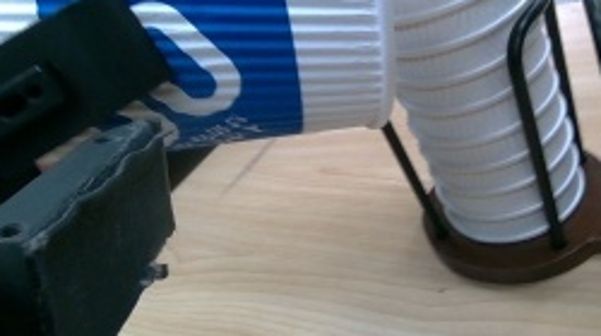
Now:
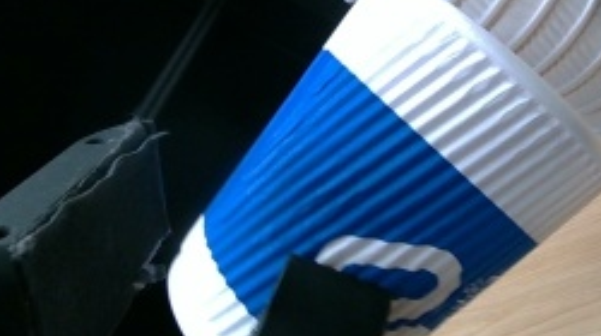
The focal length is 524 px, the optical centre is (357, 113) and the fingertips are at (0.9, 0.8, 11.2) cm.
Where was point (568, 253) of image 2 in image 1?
[330, 230]
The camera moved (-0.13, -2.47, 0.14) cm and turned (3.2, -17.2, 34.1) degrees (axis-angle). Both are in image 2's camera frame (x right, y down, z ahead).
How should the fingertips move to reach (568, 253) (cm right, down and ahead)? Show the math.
Same point in image 1: (330, 230)
Lens distortion: small
Without the rotation = (330, 230) rotated by (-3.2, 17.2, -34.1) degrees = (567, 213)
Shift in y = 213 - 253 = -40 px
Pixels from centre = 213 - 113 = 100 px
Depth = (focal length × move down - pixels from centre × move ahead) / shift = (524 × (-2.47) - 100 × 0.14) / (-40) = (-1294.28 - 14) / (-40) = -1308.28 / (-40) = 32.7 cm
Right of the camera = (x - centre x) × depth / focal length = (568 - 357) × 32.7 / 524 = 13.2 cm
Down from the camera = (y - centre y) × depth / focal length = (253 - 113) × 32.7 / 524 = 8.7 cm
From the fingertips = (right, down, depth) - fingertips = (13.2, 8.7, 32.7) - (0.9, 0.8, 11.2) = (12.3, 7.9, 21.5) cm
If I closed now, would that point be between the fingertips? no
